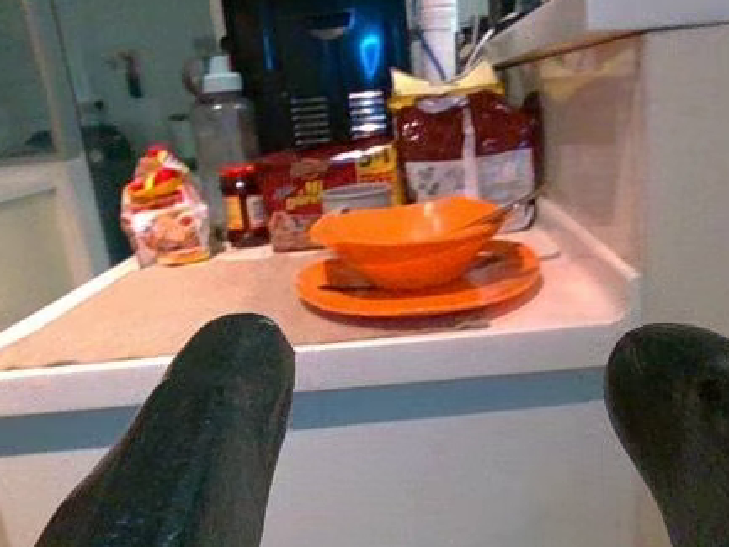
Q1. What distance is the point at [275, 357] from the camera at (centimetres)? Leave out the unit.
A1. 9.5

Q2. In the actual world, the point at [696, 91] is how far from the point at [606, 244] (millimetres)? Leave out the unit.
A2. 159

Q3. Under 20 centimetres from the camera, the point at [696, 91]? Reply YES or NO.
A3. NO.

